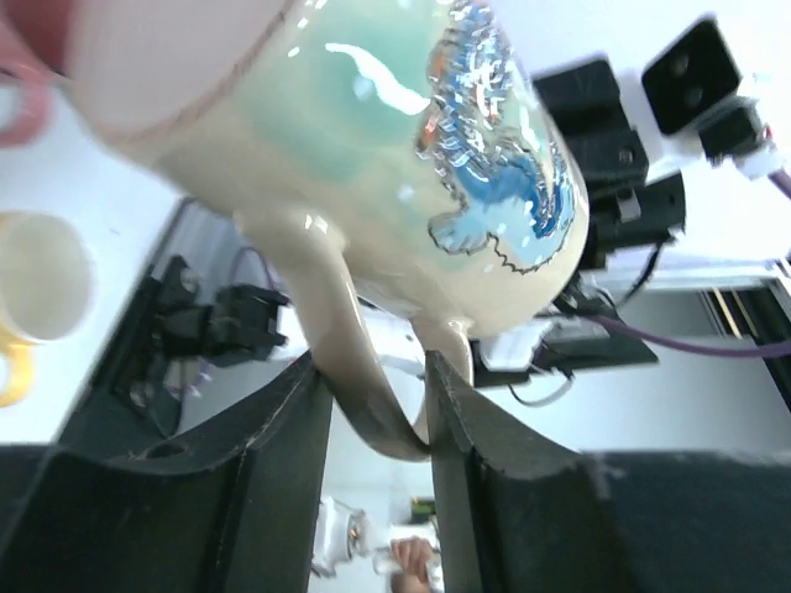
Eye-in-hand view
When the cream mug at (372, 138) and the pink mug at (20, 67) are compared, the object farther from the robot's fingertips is the pink mug.
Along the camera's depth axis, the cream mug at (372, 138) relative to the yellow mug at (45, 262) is closer.
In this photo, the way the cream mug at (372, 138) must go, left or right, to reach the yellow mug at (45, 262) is left.
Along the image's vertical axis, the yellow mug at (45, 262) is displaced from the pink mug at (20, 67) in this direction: down.
